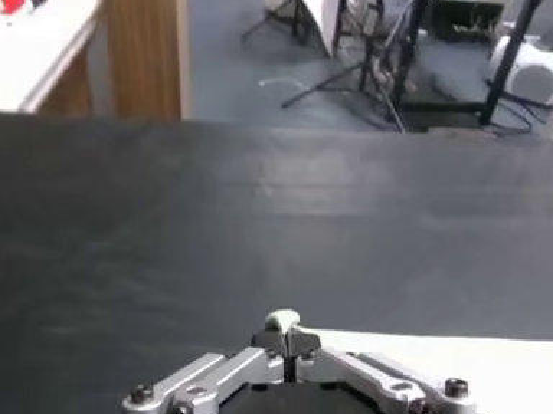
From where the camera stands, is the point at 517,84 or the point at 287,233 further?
the point at 517,84

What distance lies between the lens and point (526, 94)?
259.3 centimetres

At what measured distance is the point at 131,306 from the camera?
23.4 centimetres

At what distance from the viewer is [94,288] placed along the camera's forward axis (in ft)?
0.792

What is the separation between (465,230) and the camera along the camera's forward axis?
12.41 inches

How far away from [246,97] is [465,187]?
7.017 ft

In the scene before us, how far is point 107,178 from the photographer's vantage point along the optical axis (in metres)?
0.318

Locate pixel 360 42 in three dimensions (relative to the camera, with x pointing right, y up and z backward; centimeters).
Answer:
(55.7, 109.1, -319.7)

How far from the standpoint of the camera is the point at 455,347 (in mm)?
233

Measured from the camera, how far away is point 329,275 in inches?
10.55

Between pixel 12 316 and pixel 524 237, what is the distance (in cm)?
30.9

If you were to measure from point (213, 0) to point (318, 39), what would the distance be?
43.14 inches

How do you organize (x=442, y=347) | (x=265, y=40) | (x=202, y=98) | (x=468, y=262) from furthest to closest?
(x=265, y=40)
(x=202, y=98)
(x=468, y=262)
(x=442, y=347)

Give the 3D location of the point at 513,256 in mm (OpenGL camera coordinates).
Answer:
(150, -32, -300)

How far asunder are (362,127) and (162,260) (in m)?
2.026

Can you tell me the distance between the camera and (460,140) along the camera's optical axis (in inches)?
16.45

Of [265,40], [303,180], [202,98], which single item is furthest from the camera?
[265,40]

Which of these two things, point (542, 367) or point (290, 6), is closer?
point (542, 367)

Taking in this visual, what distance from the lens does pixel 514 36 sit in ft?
6.889

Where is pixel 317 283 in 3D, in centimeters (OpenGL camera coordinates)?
(2.3, -4.3, -26.2)

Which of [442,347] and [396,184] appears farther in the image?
[396,184]

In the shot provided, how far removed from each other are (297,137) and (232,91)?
2135 mm

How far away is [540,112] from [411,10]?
3.512 feet
